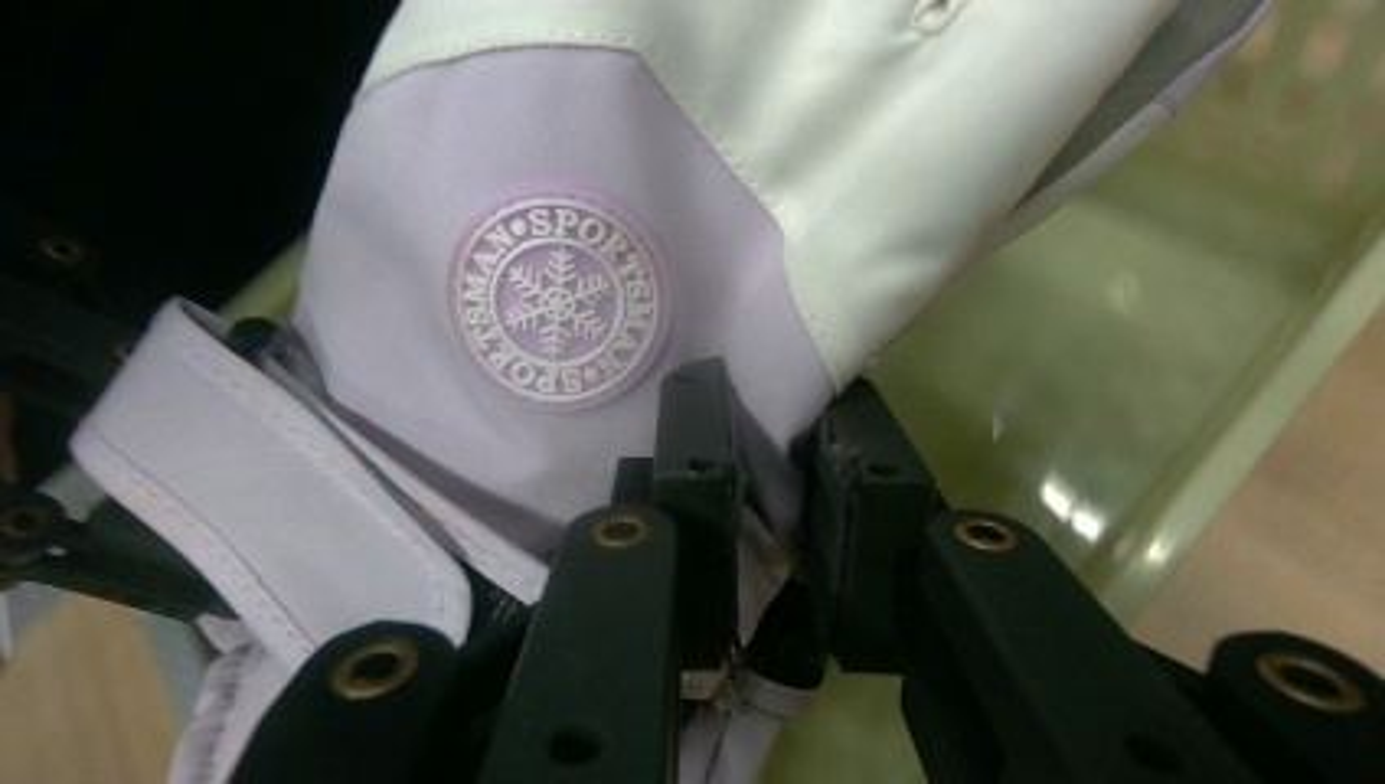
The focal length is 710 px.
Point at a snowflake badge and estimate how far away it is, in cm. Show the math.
Pixel: (560, 305)
Opposite edges: (537, 197), (579, 405)
Apparent span = √((579 - 537)² + (405 - 197)²) = 212 px
Real span ≈ 2.9 cm
Depth = focal length · real span / apparent span = 710 · 2.9 / 212 = 9.7 cm
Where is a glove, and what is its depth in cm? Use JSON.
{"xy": [651, 187], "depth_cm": 9.4}
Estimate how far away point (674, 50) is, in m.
0.090
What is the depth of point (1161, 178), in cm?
22.6
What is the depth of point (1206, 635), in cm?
17.1
